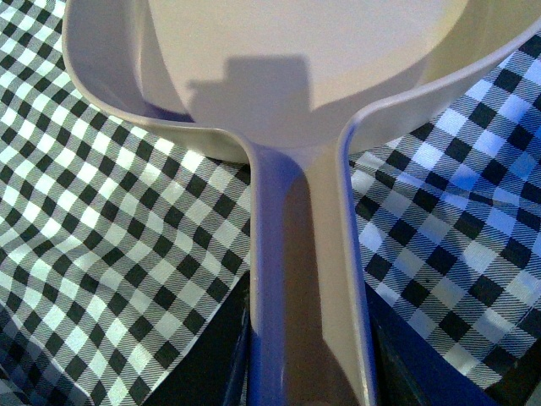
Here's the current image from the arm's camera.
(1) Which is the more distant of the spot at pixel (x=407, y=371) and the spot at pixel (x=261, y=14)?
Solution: The spot at pixel (x=261, y=14) is deeper.
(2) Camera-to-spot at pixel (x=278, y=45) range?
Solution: Roughly 189 mm from the viewpoint.
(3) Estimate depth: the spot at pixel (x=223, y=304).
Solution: Its depth is about 82 mm.
